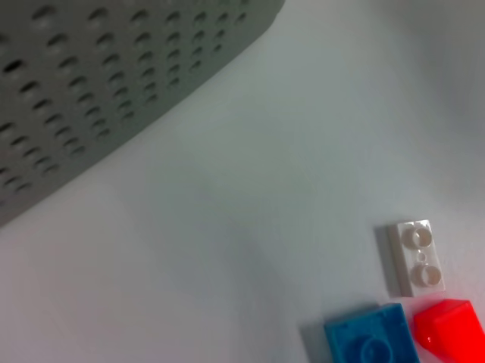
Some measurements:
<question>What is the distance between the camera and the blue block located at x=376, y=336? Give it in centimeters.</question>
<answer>18.4cm</answer>
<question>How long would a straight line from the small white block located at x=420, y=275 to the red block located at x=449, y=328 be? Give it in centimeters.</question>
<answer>2.2cm</answer>
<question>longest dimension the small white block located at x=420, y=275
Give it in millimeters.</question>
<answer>30mm</answer>
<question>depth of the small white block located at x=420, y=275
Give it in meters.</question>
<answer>0.189m</answer>
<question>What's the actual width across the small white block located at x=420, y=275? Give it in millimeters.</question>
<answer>17mm</answer>
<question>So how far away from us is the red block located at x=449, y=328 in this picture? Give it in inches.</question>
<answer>7.2in</answer>
